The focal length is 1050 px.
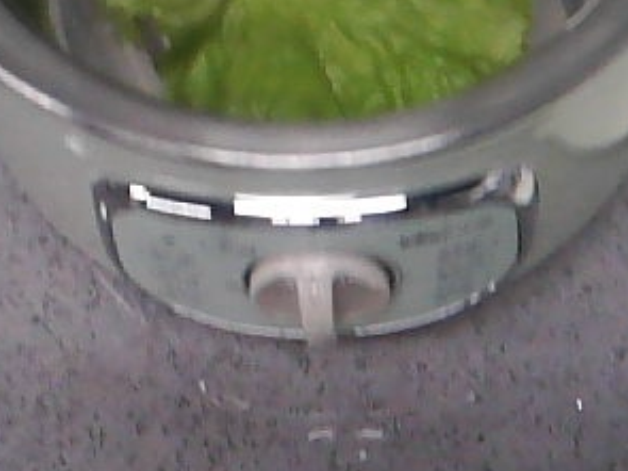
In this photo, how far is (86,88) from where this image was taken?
26.1 cm

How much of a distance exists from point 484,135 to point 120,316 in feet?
0.577

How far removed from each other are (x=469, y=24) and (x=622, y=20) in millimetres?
84

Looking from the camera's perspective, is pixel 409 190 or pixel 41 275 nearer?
pixel 409 190

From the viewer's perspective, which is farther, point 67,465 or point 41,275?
point 41,275

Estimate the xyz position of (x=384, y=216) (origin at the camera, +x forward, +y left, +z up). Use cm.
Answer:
(26.2, -1.7, 0.5)

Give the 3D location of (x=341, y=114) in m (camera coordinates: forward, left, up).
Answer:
(0.324, -0.009, 0.037)

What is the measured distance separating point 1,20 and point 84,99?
34 millimetres

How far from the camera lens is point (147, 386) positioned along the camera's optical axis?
1.207 ft

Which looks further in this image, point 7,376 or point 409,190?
point 7,376

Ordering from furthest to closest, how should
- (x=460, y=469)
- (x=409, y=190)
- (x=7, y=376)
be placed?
1. (x=7, y=376)
2. (x=460, y=469)
3. (x=409, y=190)

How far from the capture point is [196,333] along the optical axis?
374mm

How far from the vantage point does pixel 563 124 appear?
26.5 centimetres

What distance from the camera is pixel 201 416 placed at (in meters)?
0.362

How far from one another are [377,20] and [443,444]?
14.2 cm

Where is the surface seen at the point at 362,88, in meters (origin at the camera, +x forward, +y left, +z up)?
(0.330, -0.015, 0.045)

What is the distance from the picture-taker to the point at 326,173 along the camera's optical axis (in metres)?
0.251

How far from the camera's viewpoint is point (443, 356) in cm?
36.4

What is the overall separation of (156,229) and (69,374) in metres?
0.119

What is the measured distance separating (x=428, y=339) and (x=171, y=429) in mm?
94

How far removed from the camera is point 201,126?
0.254 m

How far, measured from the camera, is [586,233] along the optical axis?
37.8 cm

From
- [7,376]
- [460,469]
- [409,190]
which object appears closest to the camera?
[409,190]
